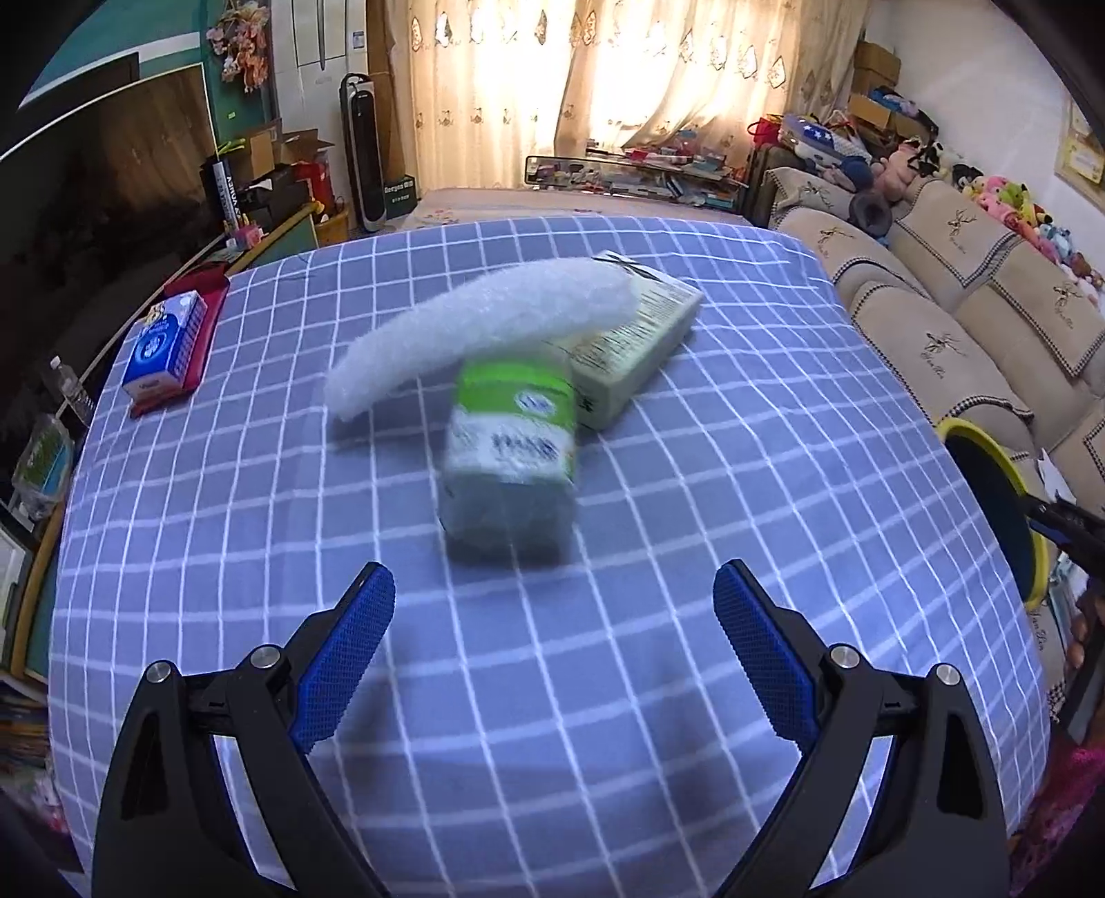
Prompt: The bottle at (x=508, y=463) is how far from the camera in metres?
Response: Somewhere near 0.126 m.

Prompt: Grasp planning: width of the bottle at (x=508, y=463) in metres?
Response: Approximately 0.041 m.

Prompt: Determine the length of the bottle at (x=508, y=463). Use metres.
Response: Somewhere around 0.077 m.

